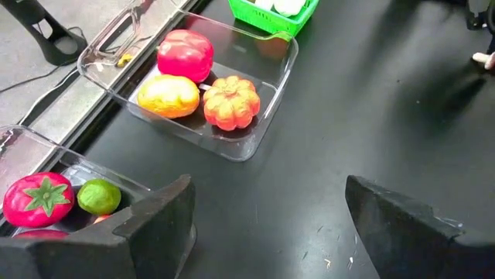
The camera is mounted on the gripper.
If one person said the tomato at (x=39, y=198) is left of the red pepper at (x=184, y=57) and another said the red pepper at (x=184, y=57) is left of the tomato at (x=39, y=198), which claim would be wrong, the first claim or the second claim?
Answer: the second claim
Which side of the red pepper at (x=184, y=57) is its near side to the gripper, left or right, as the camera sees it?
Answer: right
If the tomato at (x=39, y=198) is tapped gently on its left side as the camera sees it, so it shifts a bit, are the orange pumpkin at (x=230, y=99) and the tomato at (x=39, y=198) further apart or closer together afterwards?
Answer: closer together
